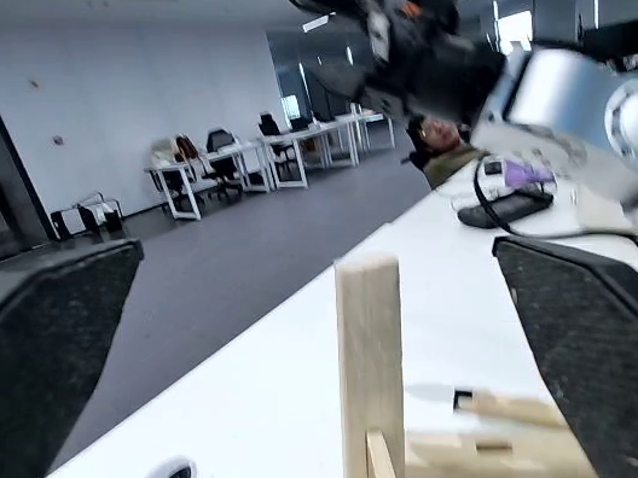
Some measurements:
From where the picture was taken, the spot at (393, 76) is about 24.6cm away.
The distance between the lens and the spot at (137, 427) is 42.4cm.
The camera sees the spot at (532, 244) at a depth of 8.0cm.
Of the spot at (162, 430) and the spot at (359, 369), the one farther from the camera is the spot at (162, 430).
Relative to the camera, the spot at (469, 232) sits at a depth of 70.2cm.
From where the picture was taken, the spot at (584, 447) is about 6.7cm away.
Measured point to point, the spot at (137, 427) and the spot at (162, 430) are 3.7cm apart.
